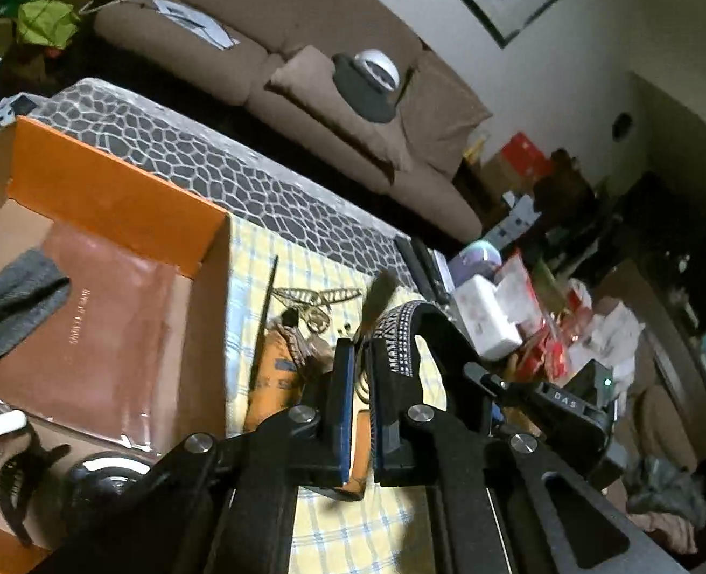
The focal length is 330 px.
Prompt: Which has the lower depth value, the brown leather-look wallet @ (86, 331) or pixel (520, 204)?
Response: brown leather-look wallet @ (86, 331)

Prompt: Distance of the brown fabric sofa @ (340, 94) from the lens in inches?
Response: 36.1

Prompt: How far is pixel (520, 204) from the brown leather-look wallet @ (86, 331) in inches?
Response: 89.4

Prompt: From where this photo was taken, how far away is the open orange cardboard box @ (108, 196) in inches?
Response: 8.7

